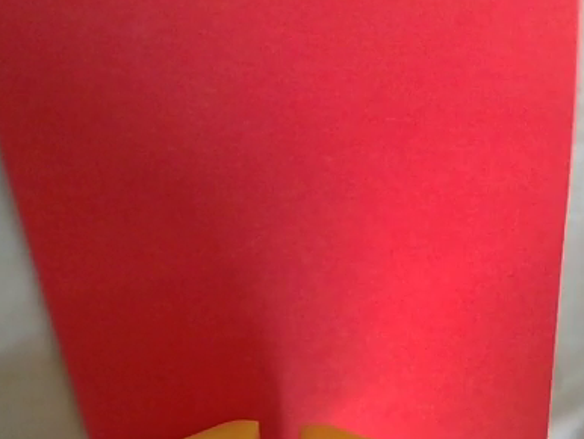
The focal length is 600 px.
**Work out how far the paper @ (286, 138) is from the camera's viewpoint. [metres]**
0.080 metres

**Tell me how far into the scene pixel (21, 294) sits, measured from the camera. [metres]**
0.069 metres

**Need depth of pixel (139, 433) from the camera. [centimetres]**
8.2 centimetres

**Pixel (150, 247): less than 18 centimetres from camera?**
Yes

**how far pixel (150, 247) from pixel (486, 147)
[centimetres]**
6.2 centimetres

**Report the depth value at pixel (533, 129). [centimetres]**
11.1 centimetres

